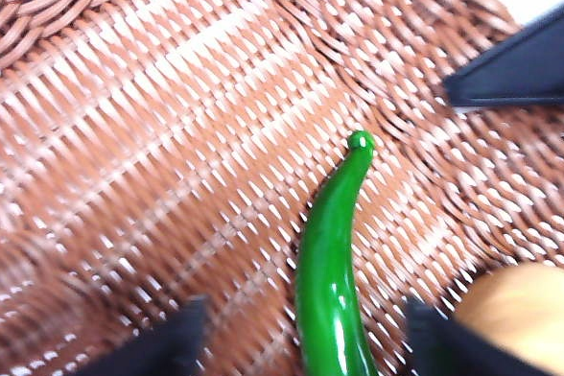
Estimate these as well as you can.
> how far left-right is the smooth tan potato seen at (x=533, y=311) relative to the hand
Give it in cm. Round it.
Around 6cm right.
